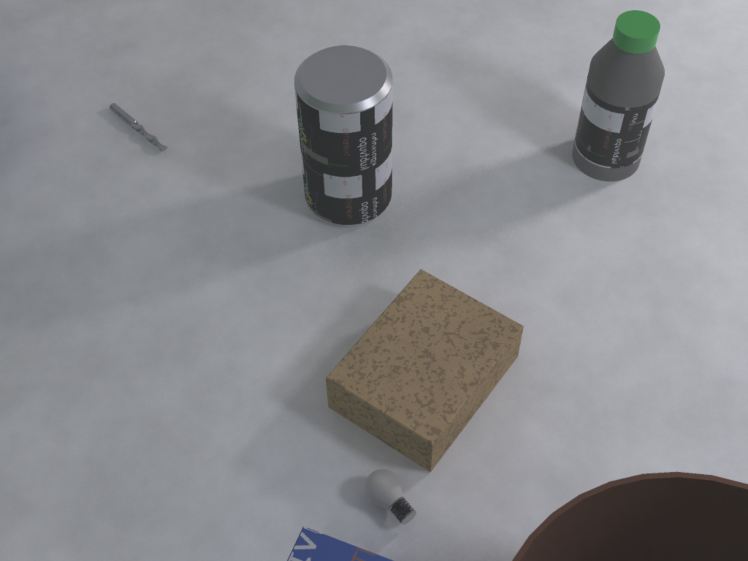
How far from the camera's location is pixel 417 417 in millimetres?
631

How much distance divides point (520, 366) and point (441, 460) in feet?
0.29

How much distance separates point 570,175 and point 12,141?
1.449 ft

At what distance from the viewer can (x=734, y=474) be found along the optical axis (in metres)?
0.65

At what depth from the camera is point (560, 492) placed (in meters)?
0.64

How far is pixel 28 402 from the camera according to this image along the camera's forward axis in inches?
26.93

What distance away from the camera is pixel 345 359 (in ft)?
2.15

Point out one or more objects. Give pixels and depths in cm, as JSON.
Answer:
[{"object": "bottle", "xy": [619, 99], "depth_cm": 73.0}]

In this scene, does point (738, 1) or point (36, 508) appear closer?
point (36, 508)

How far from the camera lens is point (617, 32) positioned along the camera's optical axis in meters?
0.71

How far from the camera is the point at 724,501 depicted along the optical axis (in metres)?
0.53

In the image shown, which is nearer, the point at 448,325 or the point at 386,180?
the point at 448,325

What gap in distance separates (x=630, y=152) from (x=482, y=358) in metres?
0.22

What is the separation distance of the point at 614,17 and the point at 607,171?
0.647ft

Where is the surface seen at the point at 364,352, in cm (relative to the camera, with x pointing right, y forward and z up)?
(-0.6, 66.0, -4.6)

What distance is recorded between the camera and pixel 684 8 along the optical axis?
3.014 ft

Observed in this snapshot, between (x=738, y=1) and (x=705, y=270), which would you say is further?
(x=738, y=1)

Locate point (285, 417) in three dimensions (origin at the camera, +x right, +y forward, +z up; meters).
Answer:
(-0.058, 0.675, -0.089)
